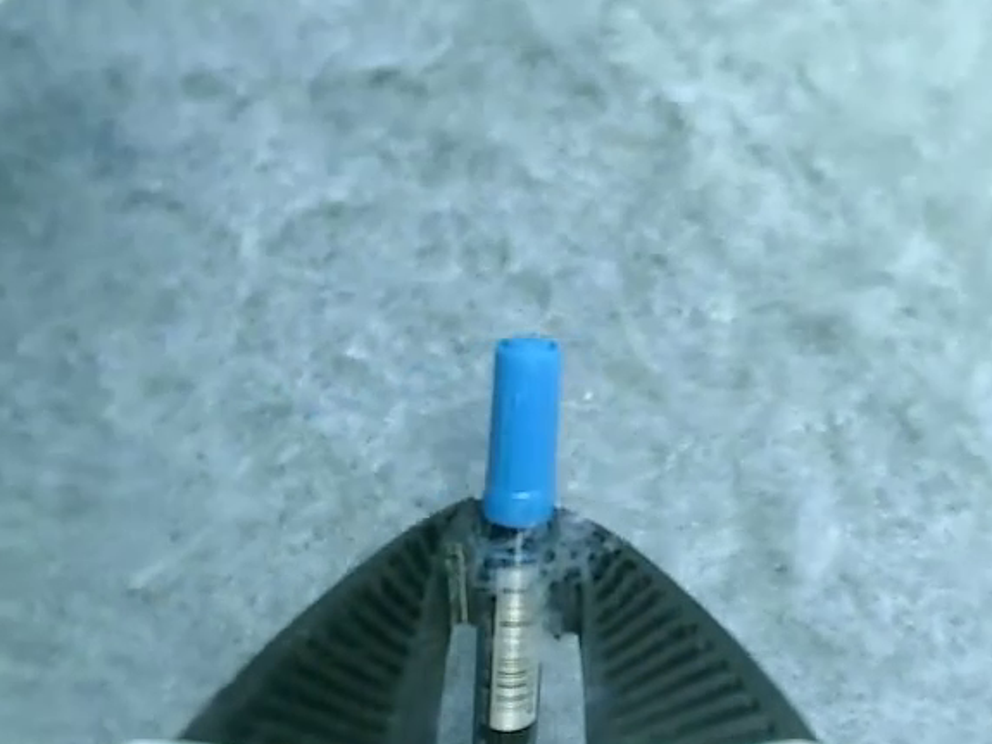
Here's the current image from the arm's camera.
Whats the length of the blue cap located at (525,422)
28 mm.
